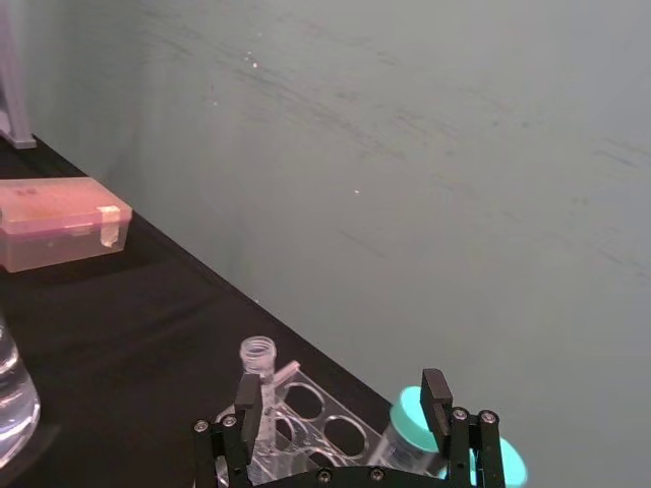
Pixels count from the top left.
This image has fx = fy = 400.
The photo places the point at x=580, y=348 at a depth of 60 centimetres.
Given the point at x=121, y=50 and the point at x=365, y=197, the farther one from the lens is the point at x=121, y=50.
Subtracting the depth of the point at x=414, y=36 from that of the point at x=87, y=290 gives -25 centimetres.
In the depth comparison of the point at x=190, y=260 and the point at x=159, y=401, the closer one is the point at x=159, y=401.
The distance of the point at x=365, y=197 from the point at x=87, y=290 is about 48 centimetres.
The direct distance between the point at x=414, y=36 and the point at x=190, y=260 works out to 49 centimetres.
